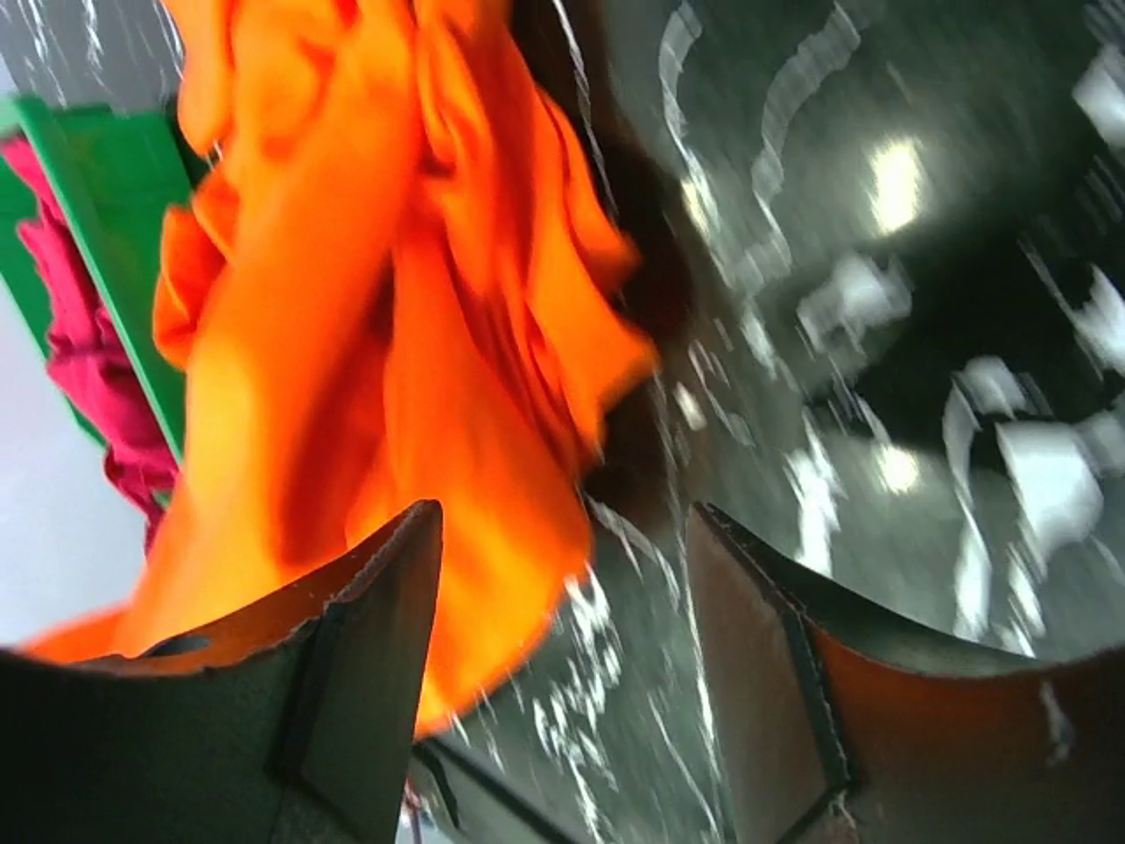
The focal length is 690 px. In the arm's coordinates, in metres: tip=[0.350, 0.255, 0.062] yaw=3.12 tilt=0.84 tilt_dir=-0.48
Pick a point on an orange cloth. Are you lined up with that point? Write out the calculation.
Orange cloth: at (396, 259)
Spot straight below the gripper: (700, 432)
Offset right in the picture: about -0.064 m
Offset up in the picture: about 0.043 m
Picture right, in the arm's axes = (cos(yaw), sin(yaw)) = (cos(3.12), sin(3.12)) = (-1.000, 0.022)
Picture up, in the arm's axes = (-sin(yaw), cos(yaw)) = (-0.022, -1.000)
Move = offset right * picture right + offset up * picture up = -0.064 * (-1.000, 0.022) + 0.043 * (-0.022, -1.000) = (0.063, -0.044) m
New position = tip + move = (0.350, 0.255) + (0.063, -0.044) = (0.413, 0.211) m
Distance to move = sqrt(0.063^2 + (-0.044)^2) = 0.077 m
Lined up (within 0.02 m)? 0.077 >= 0.02, so no
